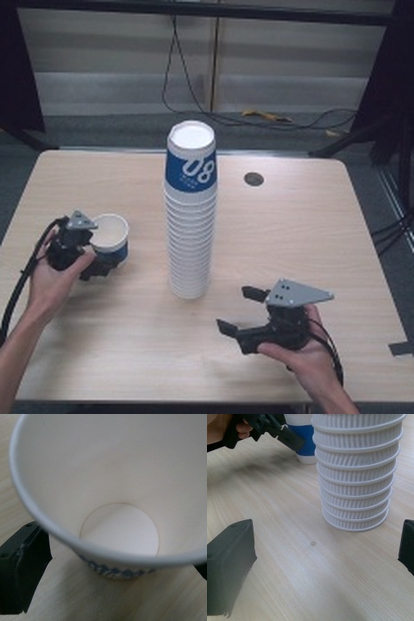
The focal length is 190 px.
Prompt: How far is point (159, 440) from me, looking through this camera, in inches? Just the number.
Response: 3.7

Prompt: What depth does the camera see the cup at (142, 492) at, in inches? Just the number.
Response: 4.5

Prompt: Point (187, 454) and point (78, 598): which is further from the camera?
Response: point (78, 598)

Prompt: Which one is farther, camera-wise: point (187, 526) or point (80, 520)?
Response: point (80, 520)

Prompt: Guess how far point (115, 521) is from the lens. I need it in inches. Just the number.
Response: 5.2

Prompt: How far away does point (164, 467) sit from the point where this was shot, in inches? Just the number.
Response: 3.6

